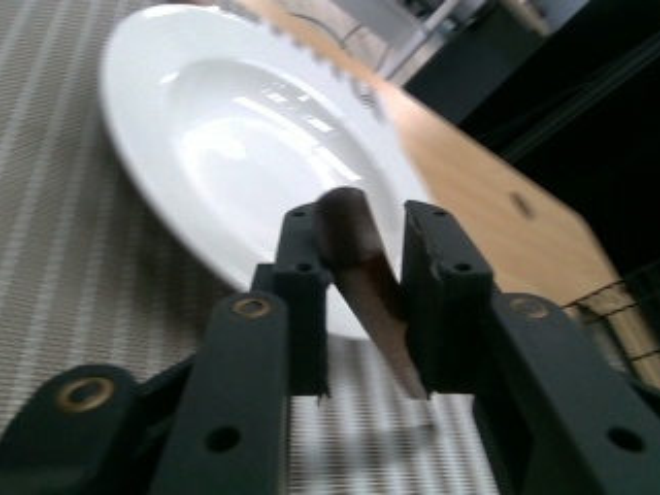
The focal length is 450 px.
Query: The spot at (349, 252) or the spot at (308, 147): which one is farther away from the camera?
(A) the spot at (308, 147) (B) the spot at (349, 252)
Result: (A)
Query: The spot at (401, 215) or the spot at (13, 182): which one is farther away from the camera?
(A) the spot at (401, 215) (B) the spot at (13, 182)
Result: (A)
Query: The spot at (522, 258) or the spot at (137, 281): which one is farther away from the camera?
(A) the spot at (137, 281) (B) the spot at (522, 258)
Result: (B)
